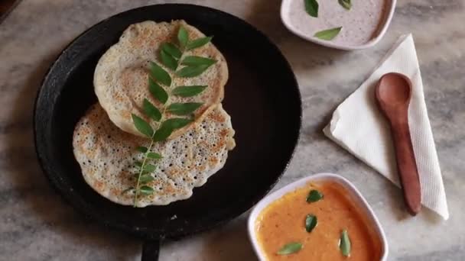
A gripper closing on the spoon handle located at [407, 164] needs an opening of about 1.8 cm.
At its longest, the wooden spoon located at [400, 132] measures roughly 14.1 cm.
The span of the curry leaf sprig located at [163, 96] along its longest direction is 17.2 cm.
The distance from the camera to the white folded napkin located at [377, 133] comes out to 91.6 cm.
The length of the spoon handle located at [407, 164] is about 9.6 cm.
